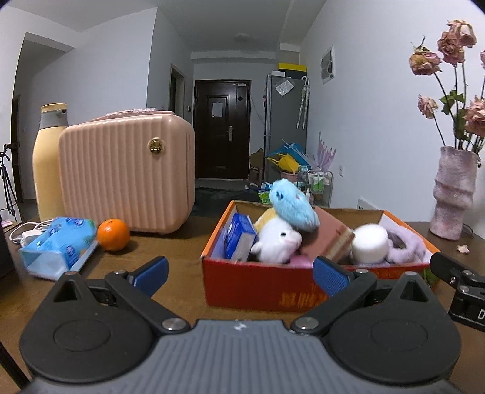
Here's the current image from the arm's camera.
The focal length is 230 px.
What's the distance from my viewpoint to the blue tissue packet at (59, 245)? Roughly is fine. 25 cm.
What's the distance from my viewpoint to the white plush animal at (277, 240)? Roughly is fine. 27 cm.
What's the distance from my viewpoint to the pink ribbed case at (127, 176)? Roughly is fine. 39 cm.
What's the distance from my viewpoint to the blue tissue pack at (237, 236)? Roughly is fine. 29 cm.
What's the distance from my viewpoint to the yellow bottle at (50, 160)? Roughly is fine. 39 cm.
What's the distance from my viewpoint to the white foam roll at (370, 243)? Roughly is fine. 28 cm.
